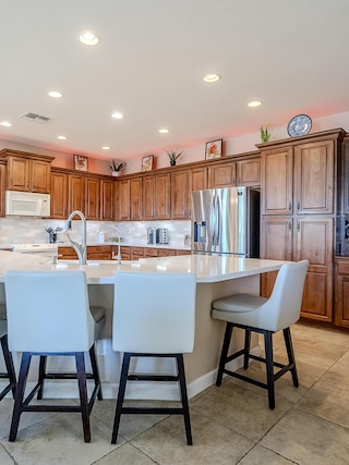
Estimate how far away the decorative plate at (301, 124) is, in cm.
412.9
